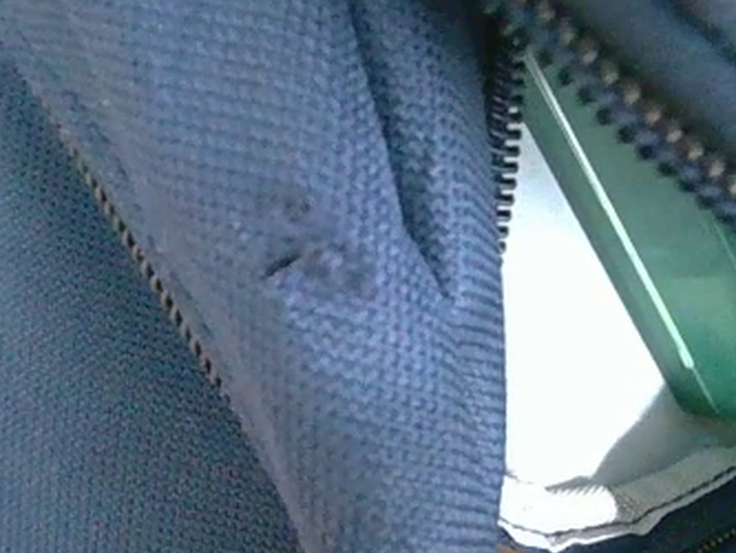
what is the distance from camera to pixel [74, 529] minus the distance to pixel [445, 120]
Answer:
about 40 mm
Need depth of the zipper at [677, 162] from the camera.
Answer:
about 74 mm
Looking at this photo, what's the depth of pixel [40, 213]?
Answer:
about 106 mm
